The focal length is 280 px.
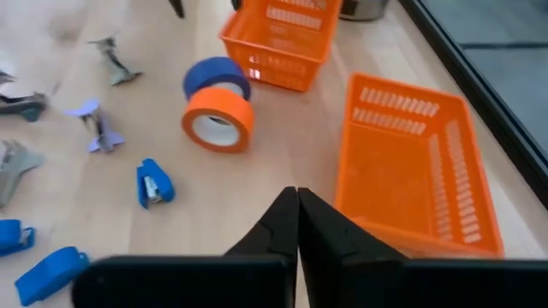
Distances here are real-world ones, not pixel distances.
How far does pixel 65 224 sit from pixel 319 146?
0.231 metres

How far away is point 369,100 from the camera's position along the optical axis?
28.1 centimetres

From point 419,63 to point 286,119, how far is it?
22.0 cm

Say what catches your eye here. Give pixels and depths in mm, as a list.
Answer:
- orange basket [415,165]: 281 mm

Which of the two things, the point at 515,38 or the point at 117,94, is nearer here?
the point at 117,94

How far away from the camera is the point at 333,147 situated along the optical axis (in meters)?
0.286

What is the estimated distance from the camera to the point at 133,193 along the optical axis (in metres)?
0.238

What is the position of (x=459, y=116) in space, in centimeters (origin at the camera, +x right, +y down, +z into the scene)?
(17.4, -3.4, 25.8)

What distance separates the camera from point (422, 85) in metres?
0.356

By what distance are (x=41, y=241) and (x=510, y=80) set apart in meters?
2.339

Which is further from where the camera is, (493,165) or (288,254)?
(493,165)

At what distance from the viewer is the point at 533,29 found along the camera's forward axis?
211.7 cm

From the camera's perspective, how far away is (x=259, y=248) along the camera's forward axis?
61 millimetres

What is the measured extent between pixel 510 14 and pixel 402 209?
2914 millimetres

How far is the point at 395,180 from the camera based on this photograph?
26.9 cm

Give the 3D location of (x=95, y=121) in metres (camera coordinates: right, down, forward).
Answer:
(-0.165, -0.030, 0.258)

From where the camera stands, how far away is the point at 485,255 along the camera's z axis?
0.583 ft

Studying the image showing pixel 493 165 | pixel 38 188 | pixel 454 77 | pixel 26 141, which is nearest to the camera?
pixel 38 188
